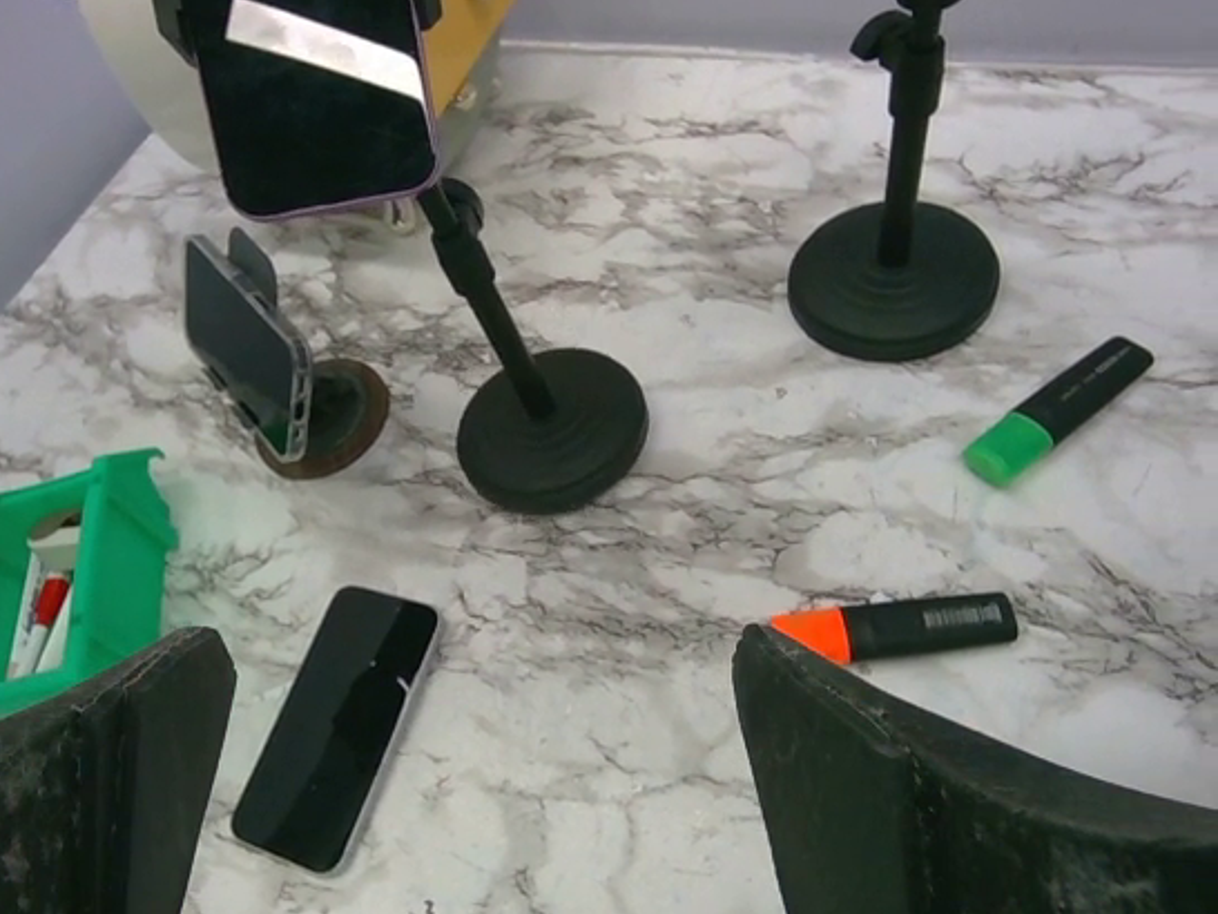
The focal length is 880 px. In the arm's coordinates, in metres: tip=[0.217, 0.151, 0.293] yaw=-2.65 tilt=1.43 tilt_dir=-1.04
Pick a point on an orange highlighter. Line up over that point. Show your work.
Orange highlighter: pixel (938, 625)
Spot straight below the gripper: (670, 906)
Gap right in the picture ≈ 0.134 m
Gap up in the picture ≈ 0.108 m
Picture right, in the arm's axes = (cos(yaw), sin(yaw)) = (cos(-2.65), sin(-2.65)) = (-0.882, -0.472)
Picture up, in the arm's axes = (-sin(yaw), cos(yaw)) = (0.472, -0.882)
Move = gap right · picture right + gap up · picture up = 0.134 · (-0.882, -0.472) + 0.108 · (0.472, -0.882) = (-0.067, -0.159) m
Goal = tip + move = (0.217, 0.151) + (-0.067, -0.159) = (0.150, -0.008) m
Length of the move = √((-0.067)² + (-0.159)²) = 0.173 m
Lined up already (within 0.02 m)? 0.173 ≥ 0.02, so no
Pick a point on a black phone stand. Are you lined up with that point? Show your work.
Black phone stand: pixel (893, 282)
Spot straight below the gripper: (670, 906)
Gap right in the picture ≈ 0.160 m
Gap up in the picture ≈ 0.310 m
Picture right, in the arm's axes = (cos(yaw), sin(yaw)) = (cos(-2.65), sin(-2.65)) = (-0.882, -0.472)
Picture up, in the arm's axes = (-sin(yaw), cos(yaw)) = (0.472, -0.882)
Move = gap right · picture right + gap up · picture up = 0.160 · (-0.882, -0.472) + 0.310 · (0.472, -0.882) = (0.005, -0.349) m
Goal = tip + move = (0.217, 0.151) + (0.005, -0.349) = (0.222, -0.198) m
Length of the move = √(0.005² + (-0.349)²) = 0.349 m
Lined up (within 0.02 m)? 0.349 ≥ 0.02, so no
